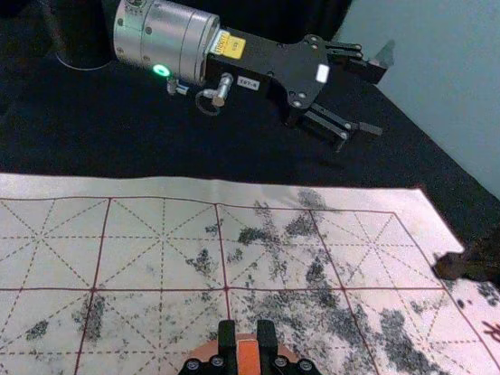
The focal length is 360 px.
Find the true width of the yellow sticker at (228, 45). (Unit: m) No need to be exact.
Around 0.02 metres across.

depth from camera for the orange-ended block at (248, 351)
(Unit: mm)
About 144 millimetres.

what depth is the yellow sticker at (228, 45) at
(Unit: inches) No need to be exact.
I'd say 11 inches.

